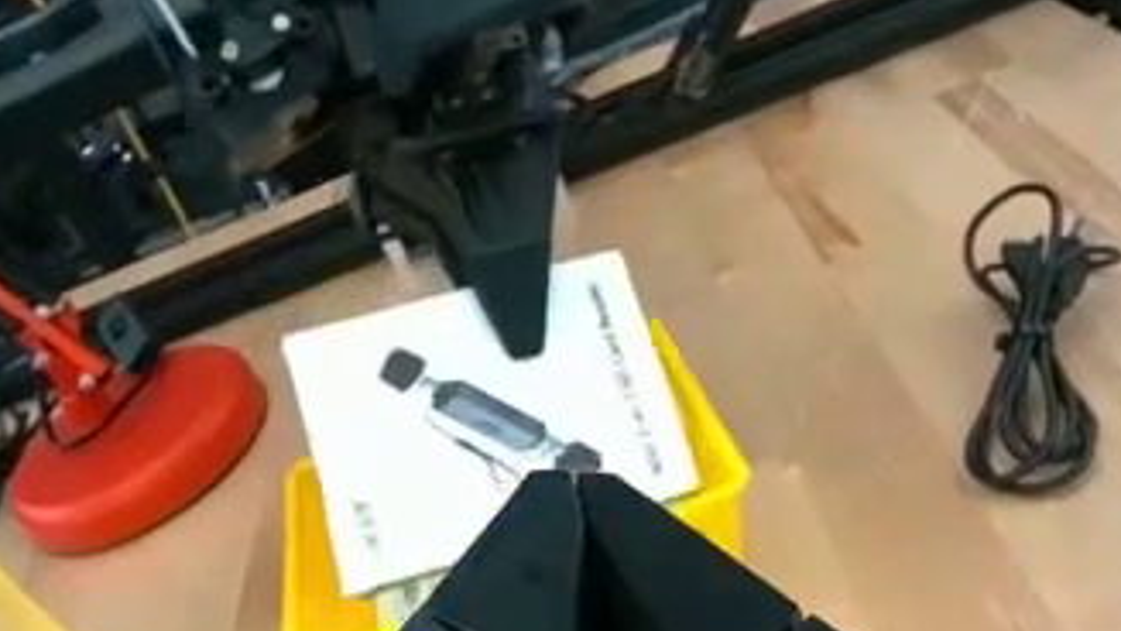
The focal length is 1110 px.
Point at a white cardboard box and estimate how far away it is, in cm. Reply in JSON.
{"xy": [437, 420], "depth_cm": 35.7}
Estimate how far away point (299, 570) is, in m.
0.386
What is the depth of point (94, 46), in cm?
101.6
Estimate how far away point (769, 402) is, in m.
0.437
